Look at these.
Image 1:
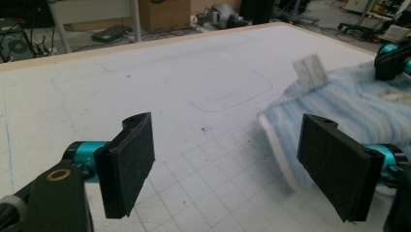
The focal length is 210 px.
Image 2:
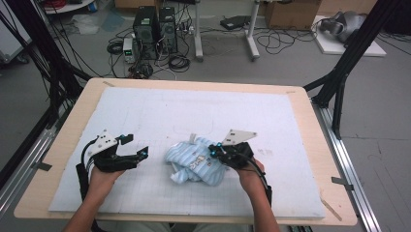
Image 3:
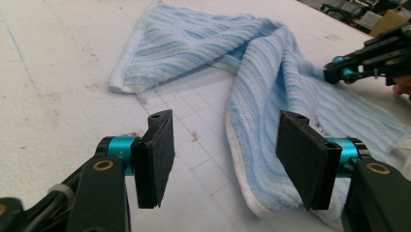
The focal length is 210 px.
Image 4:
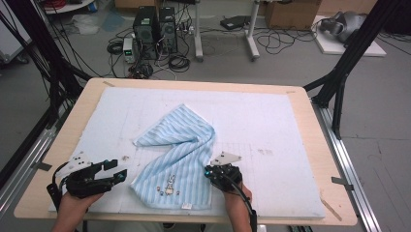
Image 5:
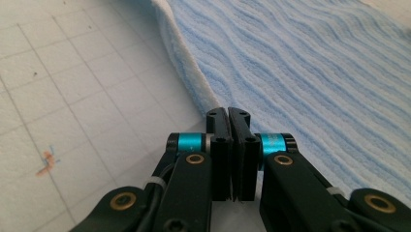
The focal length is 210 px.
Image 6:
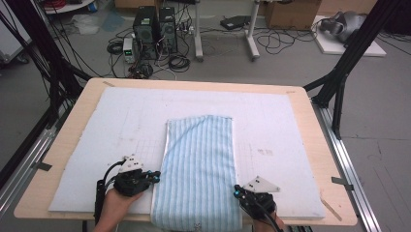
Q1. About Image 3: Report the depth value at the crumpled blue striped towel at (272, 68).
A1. 9.1 in

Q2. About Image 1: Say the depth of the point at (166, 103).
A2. 10.6 in

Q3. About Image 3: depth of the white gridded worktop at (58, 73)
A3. 7.8 in

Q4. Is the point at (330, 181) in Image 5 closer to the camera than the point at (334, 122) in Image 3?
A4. yes

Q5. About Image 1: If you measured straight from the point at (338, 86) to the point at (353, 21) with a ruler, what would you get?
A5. 165.2 in

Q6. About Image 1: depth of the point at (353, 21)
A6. 133.5 in

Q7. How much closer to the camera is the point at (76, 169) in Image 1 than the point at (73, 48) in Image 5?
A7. 2.5 in

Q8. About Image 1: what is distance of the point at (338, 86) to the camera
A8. 8.2 in

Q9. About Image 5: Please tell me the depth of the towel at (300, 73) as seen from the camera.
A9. 6.0 in

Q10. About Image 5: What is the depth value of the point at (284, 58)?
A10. 6.2 in

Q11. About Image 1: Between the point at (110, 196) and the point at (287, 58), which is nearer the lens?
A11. the point at (110, 196)

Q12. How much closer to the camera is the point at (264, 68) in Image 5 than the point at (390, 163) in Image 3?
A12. 2.5 in

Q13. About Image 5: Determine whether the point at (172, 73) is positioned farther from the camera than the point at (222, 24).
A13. no

